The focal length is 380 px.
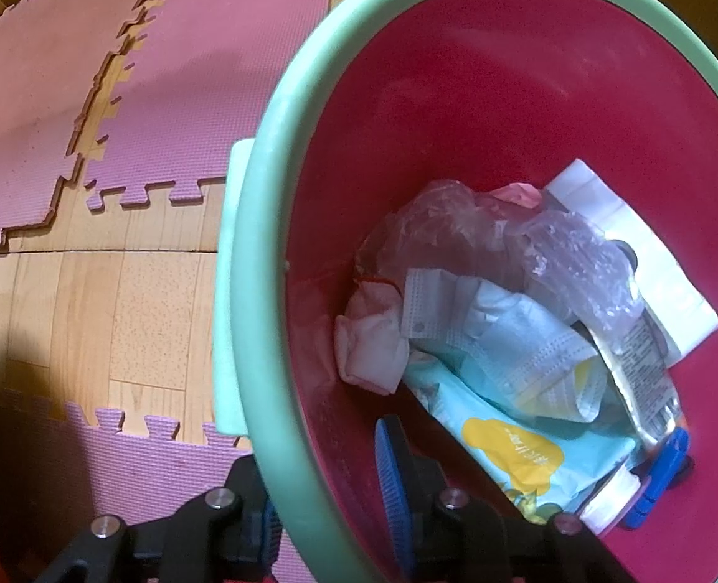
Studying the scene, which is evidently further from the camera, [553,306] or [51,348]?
[51,348]

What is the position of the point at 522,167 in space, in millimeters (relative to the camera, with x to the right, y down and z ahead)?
(92, -71, 193)

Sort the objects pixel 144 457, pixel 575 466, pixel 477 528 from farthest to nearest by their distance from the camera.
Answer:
pixel 144 457
pixel 575 466
pixel 477 528

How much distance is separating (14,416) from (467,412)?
45.8cm

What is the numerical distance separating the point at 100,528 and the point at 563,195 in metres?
0.222

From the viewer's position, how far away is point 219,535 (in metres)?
0.064

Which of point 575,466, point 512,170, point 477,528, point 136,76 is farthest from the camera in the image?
point 136,76

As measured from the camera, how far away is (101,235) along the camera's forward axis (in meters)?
0.316

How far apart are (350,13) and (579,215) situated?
12.5 cm

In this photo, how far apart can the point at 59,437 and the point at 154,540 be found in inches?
13.97

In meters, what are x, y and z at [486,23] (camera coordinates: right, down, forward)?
(0.050, -0.102, 0.112)

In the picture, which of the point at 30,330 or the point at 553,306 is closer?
the point at 553,306

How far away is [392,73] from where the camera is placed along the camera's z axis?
0.400 feet

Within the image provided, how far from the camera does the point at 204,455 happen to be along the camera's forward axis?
28.7cm

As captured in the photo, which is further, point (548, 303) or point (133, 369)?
point (133, 369)

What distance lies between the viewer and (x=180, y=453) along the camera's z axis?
28.6cm

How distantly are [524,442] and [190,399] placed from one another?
26.5 cm

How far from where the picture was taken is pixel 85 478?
0.897ft

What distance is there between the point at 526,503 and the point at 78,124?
540 millimetres

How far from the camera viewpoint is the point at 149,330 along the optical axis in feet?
0.997

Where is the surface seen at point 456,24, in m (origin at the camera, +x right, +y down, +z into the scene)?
(0.037, -0.097, 0.110)

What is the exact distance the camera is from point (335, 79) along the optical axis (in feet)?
0.269

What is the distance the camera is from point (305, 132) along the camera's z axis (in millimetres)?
79
